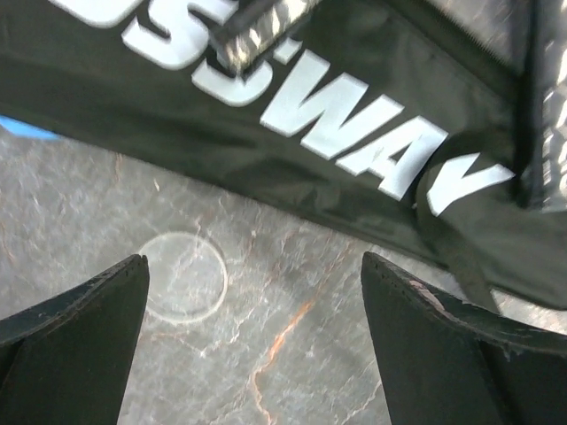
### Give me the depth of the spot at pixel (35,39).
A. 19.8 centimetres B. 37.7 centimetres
A.

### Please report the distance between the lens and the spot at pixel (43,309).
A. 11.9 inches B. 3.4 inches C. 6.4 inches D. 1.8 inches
B.

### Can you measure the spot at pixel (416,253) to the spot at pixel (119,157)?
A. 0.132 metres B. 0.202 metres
B.

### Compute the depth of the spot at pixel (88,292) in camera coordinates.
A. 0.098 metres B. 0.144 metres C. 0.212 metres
A.

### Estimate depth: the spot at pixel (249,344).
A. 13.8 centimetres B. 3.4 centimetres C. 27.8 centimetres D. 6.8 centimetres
C.

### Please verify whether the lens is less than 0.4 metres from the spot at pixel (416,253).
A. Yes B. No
A.

